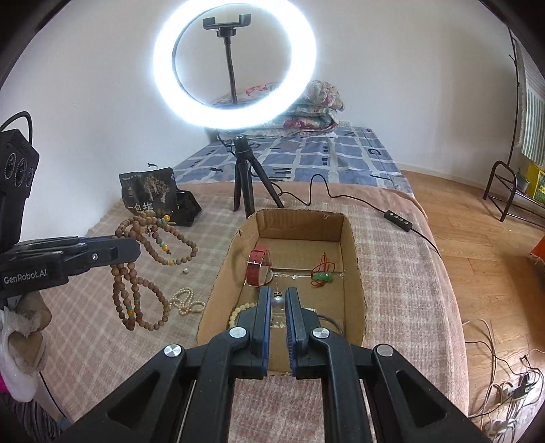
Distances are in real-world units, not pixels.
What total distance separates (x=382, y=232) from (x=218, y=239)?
0.337 metres

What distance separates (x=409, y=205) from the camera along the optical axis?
0.462m

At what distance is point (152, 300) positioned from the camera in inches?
12.09

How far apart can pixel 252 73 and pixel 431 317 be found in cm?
170.9

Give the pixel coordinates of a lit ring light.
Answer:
[234, 65]

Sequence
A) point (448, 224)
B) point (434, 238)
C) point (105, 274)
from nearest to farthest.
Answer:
1. point (105, 274)
2. point (434, 238)
3. point (448, 224)

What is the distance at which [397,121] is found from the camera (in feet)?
3.930

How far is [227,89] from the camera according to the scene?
47.98 inches

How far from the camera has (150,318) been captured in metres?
0.279

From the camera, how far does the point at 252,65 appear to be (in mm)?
1167

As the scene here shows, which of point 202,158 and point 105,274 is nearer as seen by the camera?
point 105,274

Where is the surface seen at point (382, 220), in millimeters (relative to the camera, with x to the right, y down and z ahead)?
(238, -35, 415)

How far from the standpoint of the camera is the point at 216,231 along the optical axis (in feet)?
1.441

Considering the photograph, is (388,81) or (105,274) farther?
(388,81)

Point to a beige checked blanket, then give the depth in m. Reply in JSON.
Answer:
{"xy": [102, 307], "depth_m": 0.292}

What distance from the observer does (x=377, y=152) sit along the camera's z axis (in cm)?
84.1

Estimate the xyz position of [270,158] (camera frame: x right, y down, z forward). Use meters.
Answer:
(-0.015, -0.317, 0.810)

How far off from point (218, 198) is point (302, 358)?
1.734 feet

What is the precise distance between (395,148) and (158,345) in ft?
5.834
